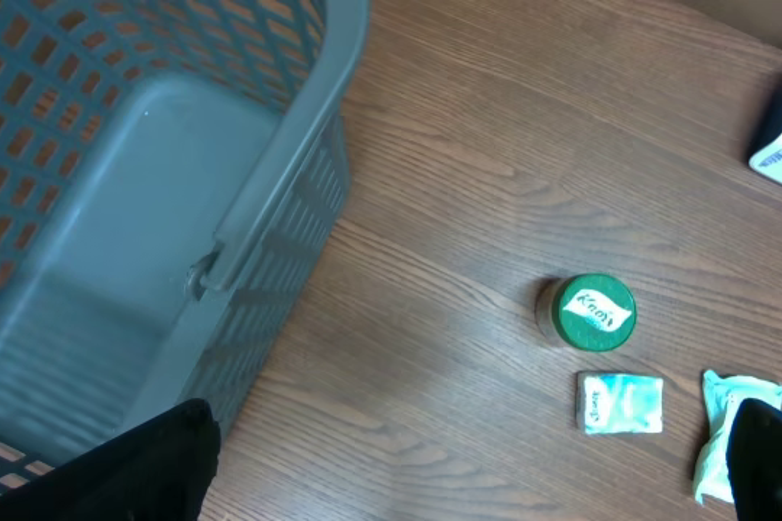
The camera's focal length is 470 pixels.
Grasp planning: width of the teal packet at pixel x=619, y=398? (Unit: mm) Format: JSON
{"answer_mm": 53}
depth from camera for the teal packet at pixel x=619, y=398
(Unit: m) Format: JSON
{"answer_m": 0.435}
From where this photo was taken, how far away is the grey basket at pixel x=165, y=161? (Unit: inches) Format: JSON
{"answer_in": 17.5}
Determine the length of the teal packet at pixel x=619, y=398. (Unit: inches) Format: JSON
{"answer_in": 3.0}
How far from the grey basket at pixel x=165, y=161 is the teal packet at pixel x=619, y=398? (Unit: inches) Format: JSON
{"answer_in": 19.0}
